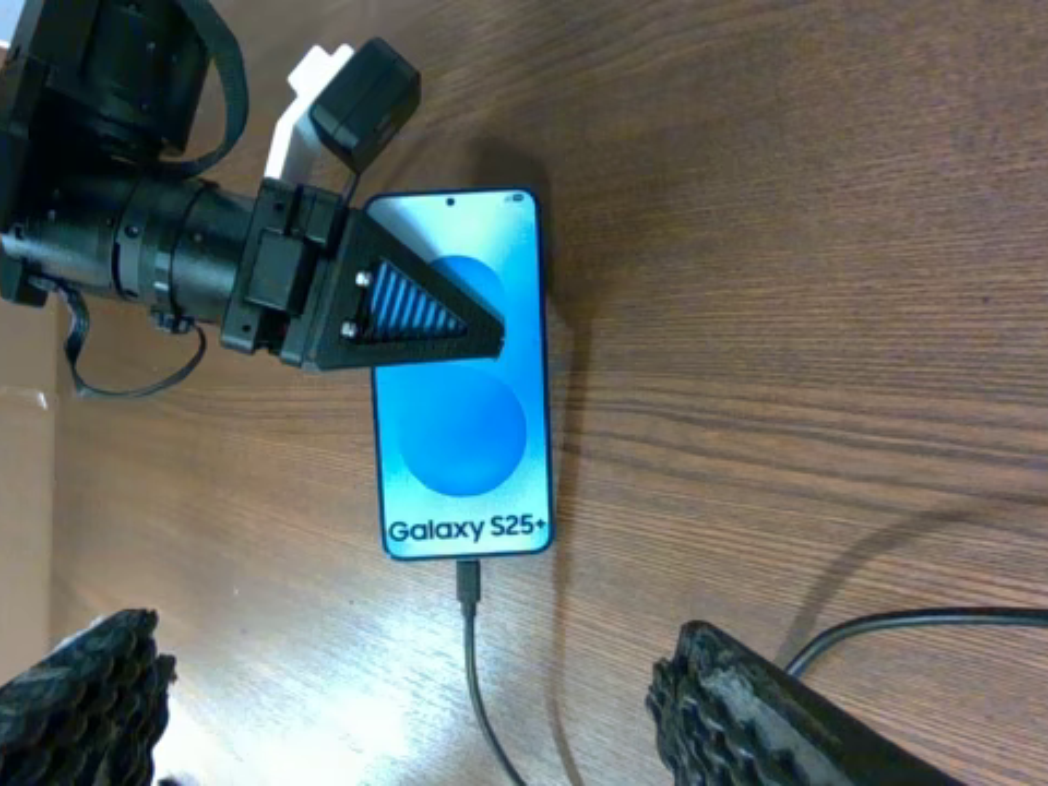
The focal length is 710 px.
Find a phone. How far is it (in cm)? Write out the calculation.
Pixel: (457, 407)
Edges: (375, 378), (545, 371)
Size in pixels = sqrt((545 - 375)^2 + (378 - 371)^2) = 170 px
Real size: about 7.1 cm
Distance = focal length * real size / size in pixels = 710 * 7.1 / 170 = 29.7 cm
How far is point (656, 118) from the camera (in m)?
0.286
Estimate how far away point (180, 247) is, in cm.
26.9
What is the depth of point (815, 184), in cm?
24.0
